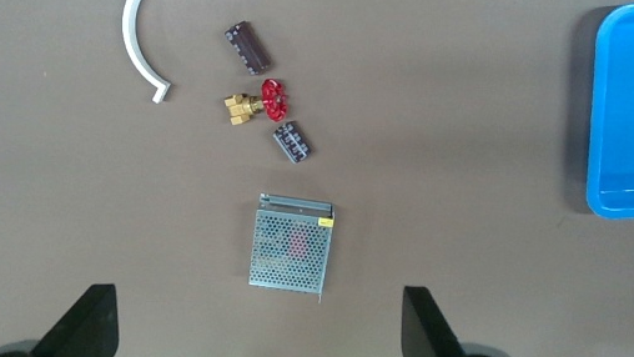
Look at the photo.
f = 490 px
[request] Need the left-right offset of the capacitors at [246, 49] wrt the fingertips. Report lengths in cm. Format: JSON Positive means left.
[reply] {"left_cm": 4.2}
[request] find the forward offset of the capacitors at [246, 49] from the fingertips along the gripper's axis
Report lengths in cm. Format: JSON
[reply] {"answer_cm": 42.8}
